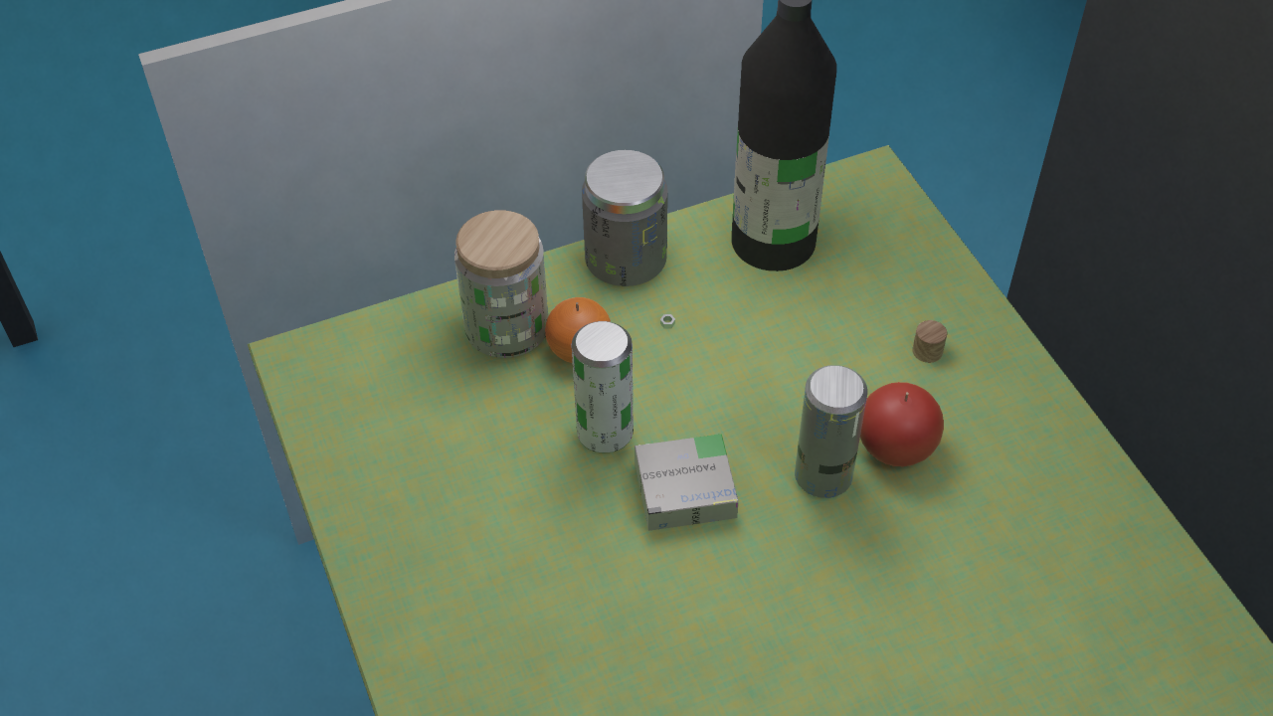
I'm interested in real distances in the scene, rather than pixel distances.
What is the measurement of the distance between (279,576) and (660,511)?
1.133m

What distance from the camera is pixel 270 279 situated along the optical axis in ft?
6.356

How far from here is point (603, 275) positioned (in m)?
1.559

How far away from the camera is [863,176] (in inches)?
65.62

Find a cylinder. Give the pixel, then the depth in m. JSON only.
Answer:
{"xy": [929, 341], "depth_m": 1.481}

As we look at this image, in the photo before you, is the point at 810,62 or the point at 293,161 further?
the point at 293,161

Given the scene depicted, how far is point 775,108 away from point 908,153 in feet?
5.065

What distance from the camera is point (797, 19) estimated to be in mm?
1368

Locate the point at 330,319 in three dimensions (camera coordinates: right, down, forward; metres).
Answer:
(-0.305, -0.038, 1.543)

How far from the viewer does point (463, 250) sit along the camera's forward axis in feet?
4.672

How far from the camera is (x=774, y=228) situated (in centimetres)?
153.2

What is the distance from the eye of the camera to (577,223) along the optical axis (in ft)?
6.852

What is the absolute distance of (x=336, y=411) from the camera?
1.471 m

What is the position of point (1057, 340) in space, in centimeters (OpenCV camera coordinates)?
(53.2, -2.2, 195.8)

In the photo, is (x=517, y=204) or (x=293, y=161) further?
(x=517, y=204)

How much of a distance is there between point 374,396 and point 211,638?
0.942 meters

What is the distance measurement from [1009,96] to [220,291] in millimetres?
1698

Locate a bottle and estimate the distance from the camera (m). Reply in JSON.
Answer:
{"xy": [782, 140], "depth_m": 1.442}

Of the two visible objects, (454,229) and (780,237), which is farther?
(454,229)
